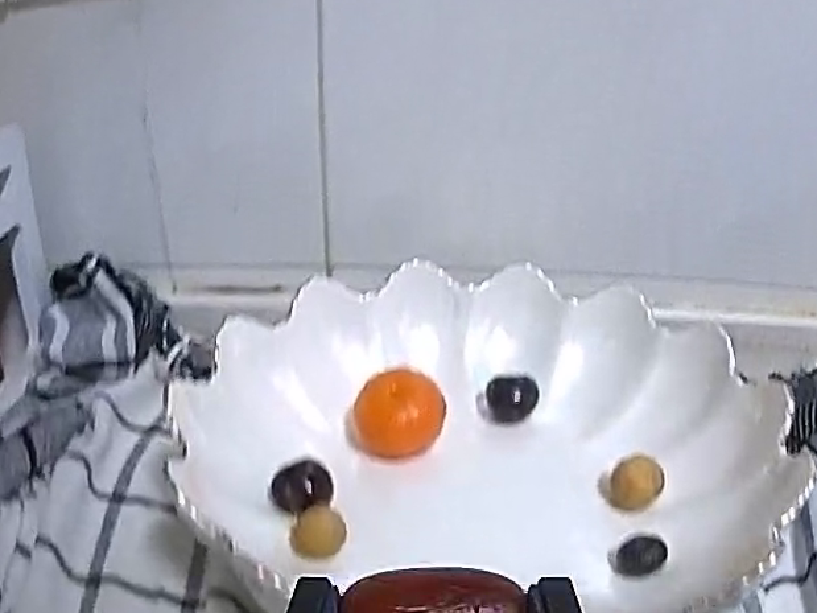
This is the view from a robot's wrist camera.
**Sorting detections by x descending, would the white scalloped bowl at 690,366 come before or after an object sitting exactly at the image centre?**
before

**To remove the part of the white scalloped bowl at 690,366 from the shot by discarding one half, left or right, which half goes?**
right

